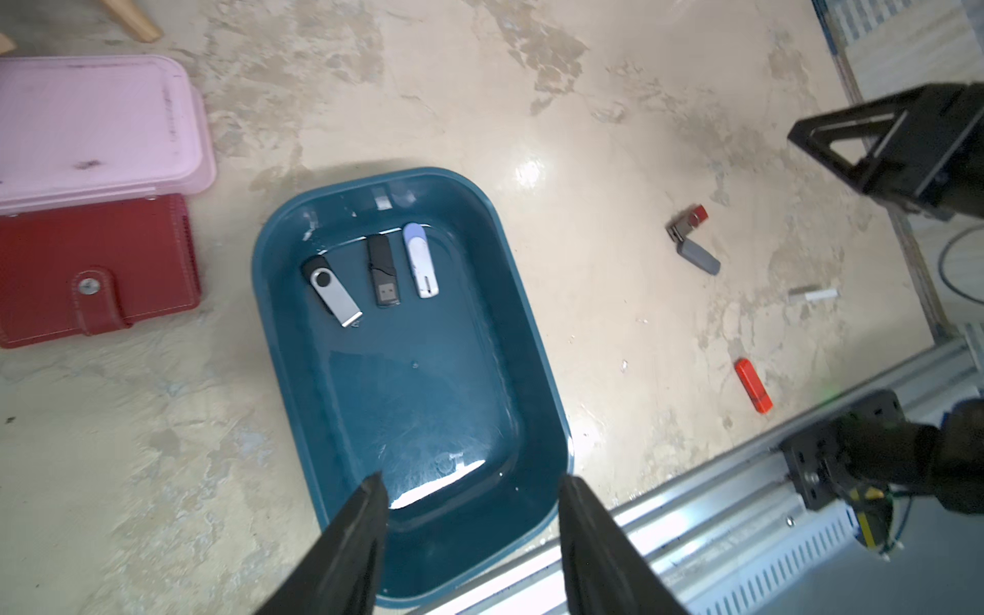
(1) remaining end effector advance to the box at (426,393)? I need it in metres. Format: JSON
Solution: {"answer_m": 0.153}
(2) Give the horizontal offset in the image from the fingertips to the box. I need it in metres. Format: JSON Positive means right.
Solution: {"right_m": -0.041}
